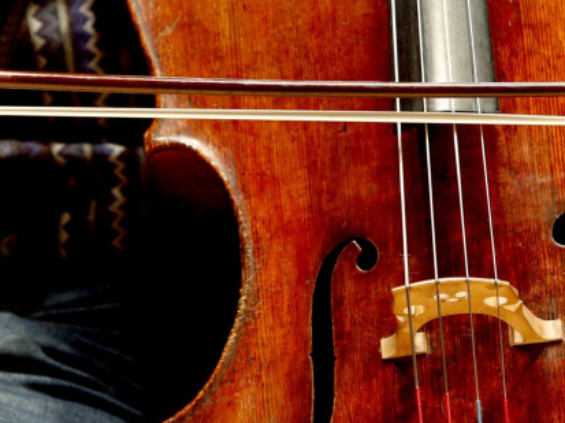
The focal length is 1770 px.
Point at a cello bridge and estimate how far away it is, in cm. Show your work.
Pixel: (461, 304)
Edge pixels: (394, 314), (560, 321)
Apparent size = sqrt((560 - 394)**2 + (321 - 314)**2) = 166 px
Physical size ~ 8.7 cm
Depth = focal length * physical size / apparent size = 1770 * 8.7 / 166 = 92.8 cm
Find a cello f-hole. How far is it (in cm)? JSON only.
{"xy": [319, 363], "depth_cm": 94.1}
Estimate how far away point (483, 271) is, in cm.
94.5
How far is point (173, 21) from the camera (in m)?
1.056
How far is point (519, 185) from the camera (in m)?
0.974
